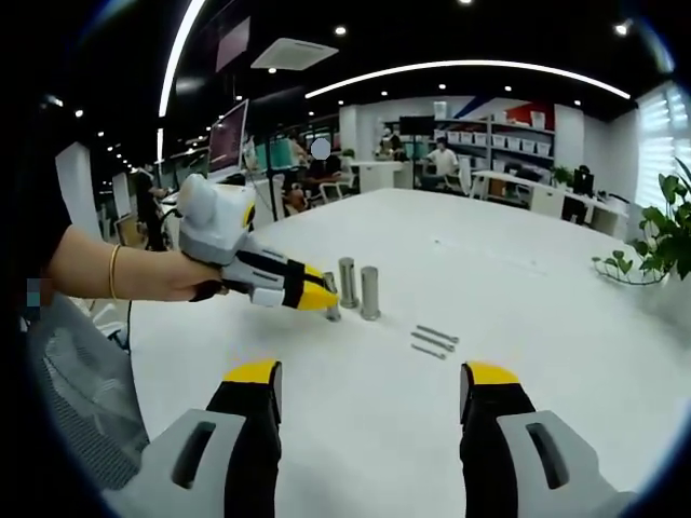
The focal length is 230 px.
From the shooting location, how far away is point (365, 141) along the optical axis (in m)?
5.645

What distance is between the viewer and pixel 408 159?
3997 mm

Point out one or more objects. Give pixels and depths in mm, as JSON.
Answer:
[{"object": "cotter pins", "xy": [432, 341], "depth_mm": 232}]

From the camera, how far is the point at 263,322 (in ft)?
0.889

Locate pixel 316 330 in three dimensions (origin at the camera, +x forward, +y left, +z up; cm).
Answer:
(25.9, 5.1, -8.0)

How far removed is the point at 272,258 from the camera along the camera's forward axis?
24.4 centimetres

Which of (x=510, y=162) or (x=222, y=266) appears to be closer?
(x=222, y=266)

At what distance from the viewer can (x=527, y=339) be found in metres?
0.210

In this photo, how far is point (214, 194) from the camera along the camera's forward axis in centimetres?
15.9

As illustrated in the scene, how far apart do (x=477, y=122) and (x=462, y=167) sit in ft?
5.521

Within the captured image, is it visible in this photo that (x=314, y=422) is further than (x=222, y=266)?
No

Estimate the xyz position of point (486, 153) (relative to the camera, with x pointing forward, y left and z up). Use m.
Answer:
(4.177, -2.877, 2.486)

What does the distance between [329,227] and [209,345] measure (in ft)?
1.418

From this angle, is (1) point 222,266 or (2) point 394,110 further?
(2) point 394,110

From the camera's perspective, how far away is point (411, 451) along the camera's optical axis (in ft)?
0.414

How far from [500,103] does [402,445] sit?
20.294 ft

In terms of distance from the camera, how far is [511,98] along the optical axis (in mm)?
3377

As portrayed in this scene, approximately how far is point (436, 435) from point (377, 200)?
2.714 feet
